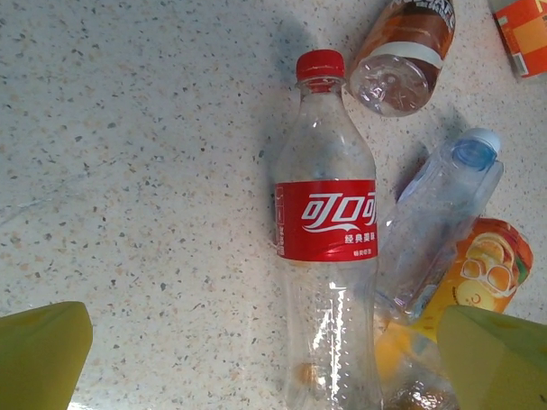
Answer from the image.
- A list of the two items meant to run from right to left was accidentally written left to right. Which item heads that mistaken list, the red-labelled bottle located at x=325, y=166 or the blue-capped bottle located at x=433, y=215?
- the red-labelled bottle
- If this photo were flipped left-to-right, would the red-labelled bottle located at x=325, y=166 be to the right or left of the blue-capped bottle located at x=433, y=215?
- right
